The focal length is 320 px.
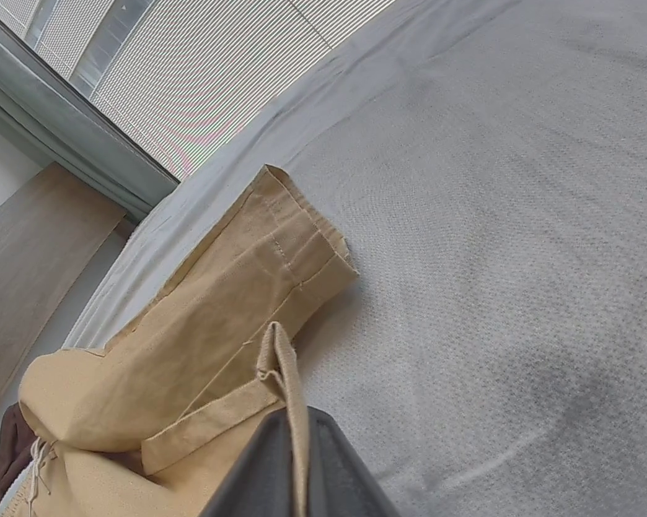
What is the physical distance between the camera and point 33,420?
176 mm

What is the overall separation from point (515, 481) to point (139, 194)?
1372 millimetres

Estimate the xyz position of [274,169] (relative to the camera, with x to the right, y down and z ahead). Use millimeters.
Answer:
(-45, -83, 289)

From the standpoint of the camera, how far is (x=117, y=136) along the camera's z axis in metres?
1.040

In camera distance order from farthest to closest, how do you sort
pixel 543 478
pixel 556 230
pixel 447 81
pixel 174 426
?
pixel 447 81 → pixel 174 426 → pixel 556 230 → pixel 543 478

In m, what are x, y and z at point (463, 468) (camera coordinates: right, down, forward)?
(0.038, 0.056, 0.075)

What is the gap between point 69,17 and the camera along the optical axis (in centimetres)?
80.2

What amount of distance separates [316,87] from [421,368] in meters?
0.536

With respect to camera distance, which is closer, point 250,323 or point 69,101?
point 250,323

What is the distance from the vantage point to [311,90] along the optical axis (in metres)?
0.545

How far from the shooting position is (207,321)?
128 mm

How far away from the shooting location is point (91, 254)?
1009mm

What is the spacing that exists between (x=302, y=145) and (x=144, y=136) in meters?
1.157

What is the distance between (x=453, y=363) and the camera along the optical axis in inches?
3.76

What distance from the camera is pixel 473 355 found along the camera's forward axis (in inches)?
3.65

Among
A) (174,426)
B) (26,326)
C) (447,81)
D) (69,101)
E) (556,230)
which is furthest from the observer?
(69,101)

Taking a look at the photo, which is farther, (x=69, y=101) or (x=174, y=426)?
(x=69, y=101)

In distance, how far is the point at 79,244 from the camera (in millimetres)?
987

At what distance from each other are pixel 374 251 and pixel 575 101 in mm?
121

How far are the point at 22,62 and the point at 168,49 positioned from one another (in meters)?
0.640

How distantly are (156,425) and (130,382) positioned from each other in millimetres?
24

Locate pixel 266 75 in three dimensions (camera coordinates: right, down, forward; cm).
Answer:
(-19.1, -63.1, 99.7)

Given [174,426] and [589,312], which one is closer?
[589,312]
